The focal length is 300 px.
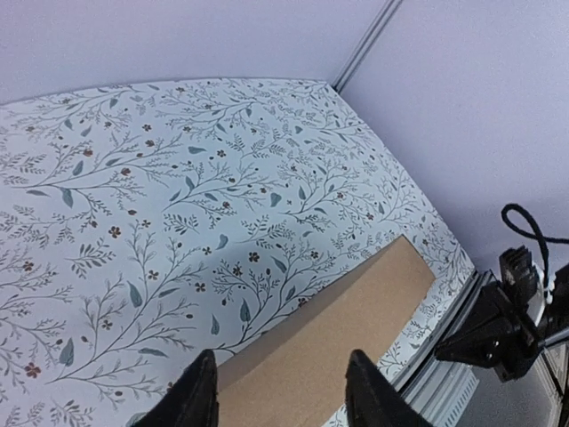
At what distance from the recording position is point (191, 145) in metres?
0.504

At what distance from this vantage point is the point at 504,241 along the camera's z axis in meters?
0.651

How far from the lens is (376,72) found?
0.829 m

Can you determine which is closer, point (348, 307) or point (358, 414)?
point (358, 414)

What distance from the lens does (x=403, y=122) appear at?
80.8cm

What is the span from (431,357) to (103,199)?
0.593 m

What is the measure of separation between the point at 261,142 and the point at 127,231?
317 mm

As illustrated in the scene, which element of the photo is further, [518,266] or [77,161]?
[77,161]

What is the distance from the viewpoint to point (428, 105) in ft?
2.407

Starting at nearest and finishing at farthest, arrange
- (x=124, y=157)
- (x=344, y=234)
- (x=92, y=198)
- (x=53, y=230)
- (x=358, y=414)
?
(x=358, y=414) → (x=53, y=230) → (x=92, y=198) → (x=124, y=157) → (x=344, y=234)

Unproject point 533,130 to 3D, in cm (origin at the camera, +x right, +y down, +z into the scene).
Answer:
(60.1, -18.8, 53.3)

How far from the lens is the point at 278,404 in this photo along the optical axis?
164mm

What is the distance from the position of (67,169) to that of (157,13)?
1.044 feet

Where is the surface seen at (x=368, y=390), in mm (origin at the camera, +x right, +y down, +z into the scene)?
(23, 48, 69)

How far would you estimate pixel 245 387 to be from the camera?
0.164 metres

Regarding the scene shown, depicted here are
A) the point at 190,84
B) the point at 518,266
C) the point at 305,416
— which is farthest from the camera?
the point at 190,84

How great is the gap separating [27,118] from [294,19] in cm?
60.5

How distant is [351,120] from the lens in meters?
0.804

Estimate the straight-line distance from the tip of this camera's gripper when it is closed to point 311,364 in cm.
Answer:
11.1

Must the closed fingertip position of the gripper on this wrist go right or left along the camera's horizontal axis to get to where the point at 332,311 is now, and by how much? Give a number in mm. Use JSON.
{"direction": "right", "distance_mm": 38}

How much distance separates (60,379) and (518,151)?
94.3 centimetres

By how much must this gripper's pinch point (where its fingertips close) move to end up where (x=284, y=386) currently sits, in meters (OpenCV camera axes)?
(0.002, 0.061, 0.080)

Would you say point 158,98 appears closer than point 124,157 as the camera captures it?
No

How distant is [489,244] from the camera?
0.685 m

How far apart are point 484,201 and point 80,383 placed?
0.893m

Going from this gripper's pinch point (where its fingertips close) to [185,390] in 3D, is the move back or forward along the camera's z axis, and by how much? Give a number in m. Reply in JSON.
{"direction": "back", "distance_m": 0.025}

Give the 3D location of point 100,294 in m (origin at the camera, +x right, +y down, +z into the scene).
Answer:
(-0.215, 0.102, 0.308)
